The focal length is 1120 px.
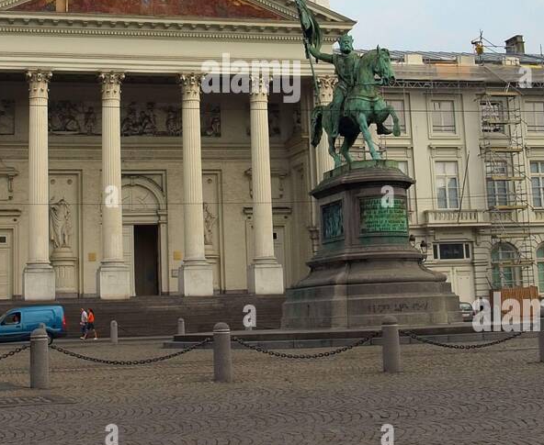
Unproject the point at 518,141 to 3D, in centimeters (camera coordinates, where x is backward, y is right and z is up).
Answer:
(-6240, 1368, 450)

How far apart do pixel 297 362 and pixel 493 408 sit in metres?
9.90

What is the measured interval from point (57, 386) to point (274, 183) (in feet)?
132

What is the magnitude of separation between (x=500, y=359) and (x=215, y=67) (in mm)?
33041

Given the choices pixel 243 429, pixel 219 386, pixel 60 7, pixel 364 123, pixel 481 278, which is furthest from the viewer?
pixel 481 278

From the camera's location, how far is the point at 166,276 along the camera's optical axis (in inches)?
2290

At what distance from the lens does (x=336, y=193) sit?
29759 millimetres

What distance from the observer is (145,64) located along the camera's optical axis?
52.2m

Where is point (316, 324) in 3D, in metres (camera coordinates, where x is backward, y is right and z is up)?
(-28.95, 1.13, -2.58)

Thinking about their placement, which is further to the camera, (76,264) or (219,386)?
(76,264)

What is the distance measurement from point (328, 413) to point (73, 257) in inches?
1700

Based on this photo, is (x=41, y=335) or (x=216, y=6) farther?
(x=216, y=6)

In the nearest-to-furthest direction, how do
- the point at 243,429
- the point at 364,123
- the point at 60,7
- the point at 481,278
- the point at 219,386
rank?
1. the point at 243,429
2. the point at 219,386
3. the point at 364,123
4. the point at 60,7
5. the point at 481,278

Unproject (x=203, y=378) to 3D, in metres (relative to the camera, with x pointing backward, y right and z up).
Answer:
(-20.85, -1.25, -2.84)

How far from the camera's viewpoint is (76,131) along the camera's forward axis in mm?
57477

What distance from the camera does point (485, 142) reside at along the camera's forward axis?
62.1 meters

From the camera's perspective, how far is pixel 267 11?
5374 cm

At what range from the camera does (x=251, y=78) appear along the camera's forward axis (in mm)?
54175

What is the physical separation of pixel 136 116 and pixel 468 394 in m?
44.2

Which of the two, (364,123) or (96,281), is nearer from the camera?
(364,123)

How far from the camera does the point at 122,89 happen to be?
2268 inches

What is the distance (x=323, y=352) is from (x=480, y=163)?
42.9m

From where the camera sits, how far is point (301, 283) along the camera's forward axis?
31312 mm
